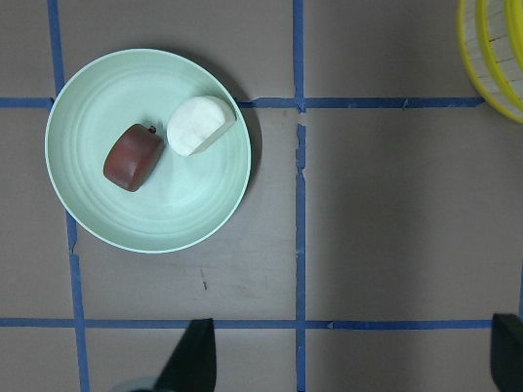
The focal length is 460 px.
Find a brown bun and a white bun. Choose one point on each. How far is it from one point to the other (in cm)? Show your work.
Brown bun: pixel (134, 157), depth ≈ 42.2 cm
White bun: pixel (200, 126), depth ≈ 41.5 cm
Gap in the image plane ≈ 6.9 cm
Depth gap = 42.2 − 41.5 = 0.7 cm
Total distance = √(gap in the image plane² + depth gap²) = √(6.9² + 0.7²) = 6.9 cm
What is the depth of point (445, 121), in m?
0.46
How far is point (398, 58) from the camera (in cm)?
44.8
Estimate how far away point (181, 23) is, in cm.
44.5
